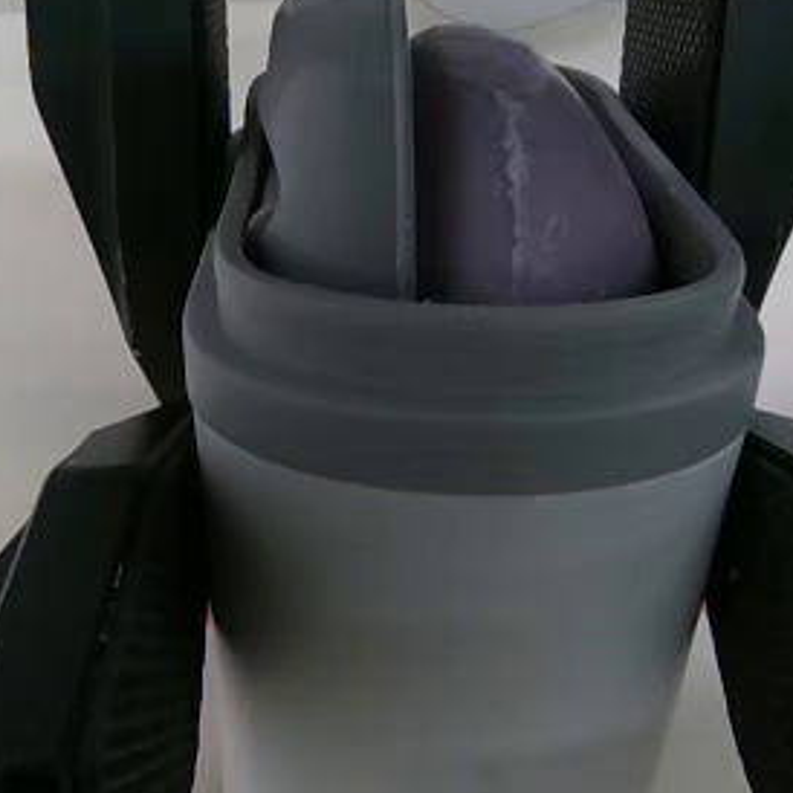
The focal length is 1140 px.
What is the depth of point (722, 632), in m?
0.09
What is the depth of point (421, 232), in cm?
8.1
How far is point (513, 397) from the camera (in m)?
0.07
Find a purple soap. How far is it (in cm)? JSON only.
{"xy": [528, 201], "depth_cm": 8.0}
